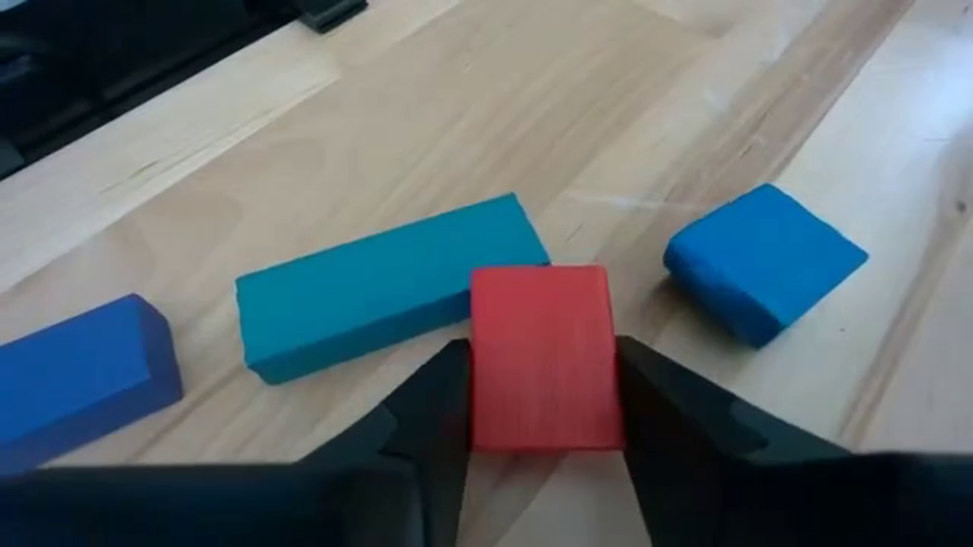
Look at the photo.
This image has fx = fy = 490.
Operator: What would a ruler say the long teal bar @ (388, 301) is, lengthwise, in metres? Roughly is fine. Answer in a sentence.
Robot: Judging from the image, the long teal bar @ (388, 301) is about 0.07 metres long.
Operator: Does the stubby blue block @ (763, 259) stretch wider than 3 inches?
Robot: No.
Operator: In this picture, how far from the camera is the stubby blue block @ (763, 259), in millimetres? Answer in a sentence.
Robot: From the lens, the stubby blue block @ (763, 259) is about 109 millimetres away.
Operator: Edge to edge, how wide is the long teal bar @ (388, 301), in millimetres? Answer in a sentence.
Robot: The long teal bar @ (388, 301) is roughly 26 millimetres across.
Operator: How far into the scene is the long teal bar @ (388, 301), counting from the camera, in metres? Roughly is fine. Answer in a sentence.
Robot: In this image, the depth of the long teal bar @ (388, 301) is roughly 0.11 metres.
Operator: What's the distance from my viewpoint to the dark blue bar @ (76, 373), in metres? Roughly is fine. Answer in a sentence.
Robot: From the lens, the dark blue bar @ (76, 373) is about 0.10 metres away.
